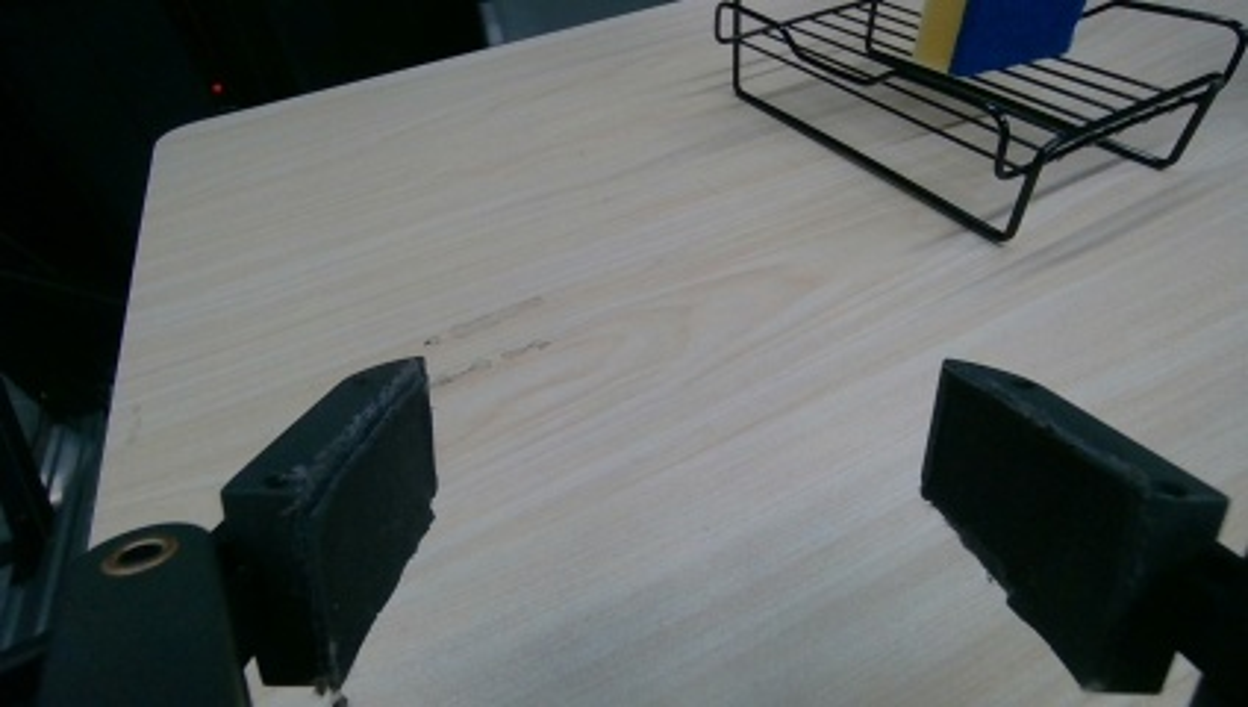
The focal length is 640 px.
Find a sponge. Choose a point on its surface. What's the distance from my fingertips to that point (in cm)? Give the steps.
Where the fingertips would meet: pixel (678, 396), depth ≈ 11.4 cm
Sponge: pixel (999, 30), depth ≈ 30.8 cm
Forward = object depth - fingertip depth = 30.8 - 11.4 = 19.4 cm
Right of the fingertips ≈ 17.2 cm
Down from the fingertips ≈ -16.4 cm
Distance = √(forward² + right² + down²) = √(19.4² + 17.2² + (-16.4)²) = 30.7 cm
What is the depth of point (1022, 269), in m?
0.26
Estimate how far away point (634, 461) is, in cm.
21.2
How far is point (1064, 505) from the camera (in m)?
0.07
